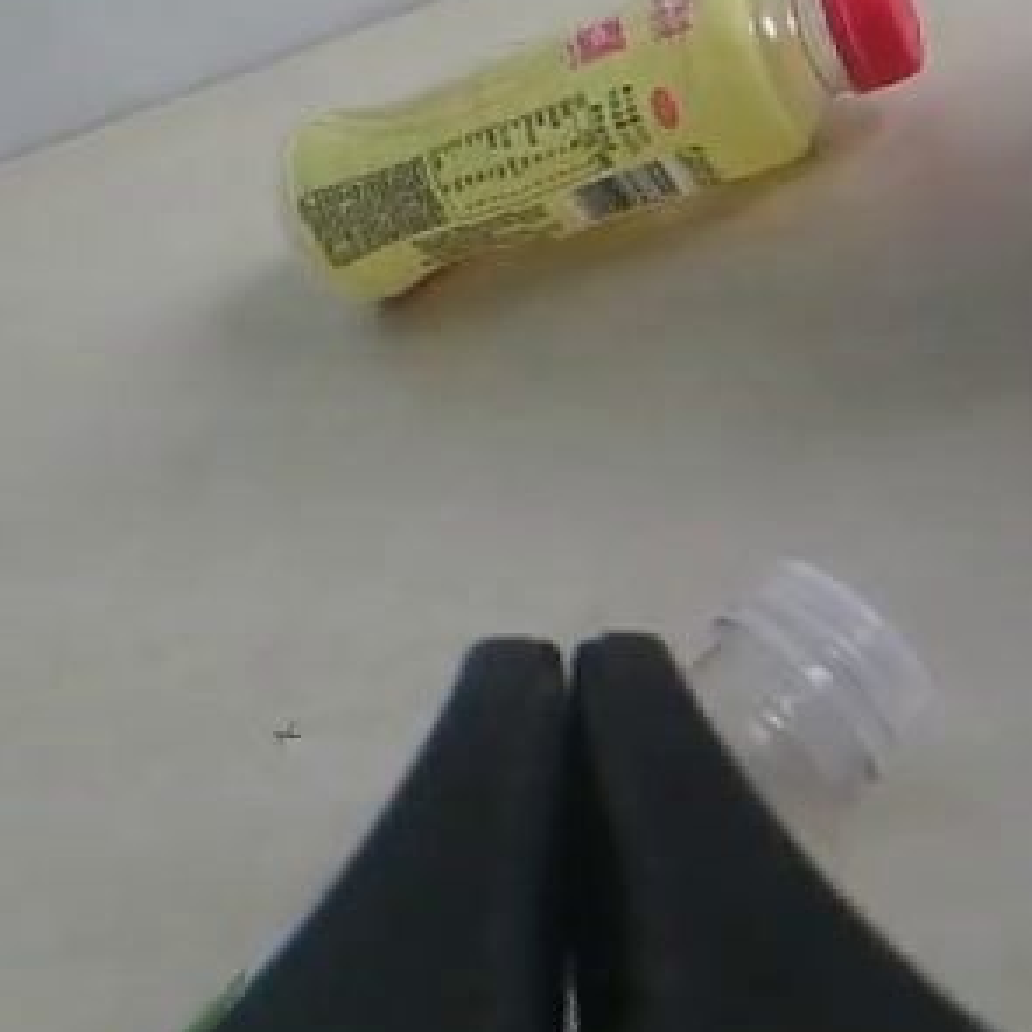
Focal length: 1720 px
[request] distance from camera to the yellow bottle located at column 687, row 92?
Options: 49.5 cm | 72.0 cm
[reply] 49.5 cm
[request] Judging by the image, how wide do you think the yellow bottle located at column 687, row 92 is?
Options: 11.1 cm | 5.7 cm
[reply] 5.7 cm
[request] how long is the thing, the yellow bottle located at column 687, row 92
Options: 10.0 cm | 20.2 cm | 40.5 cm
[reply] 20.2 cm
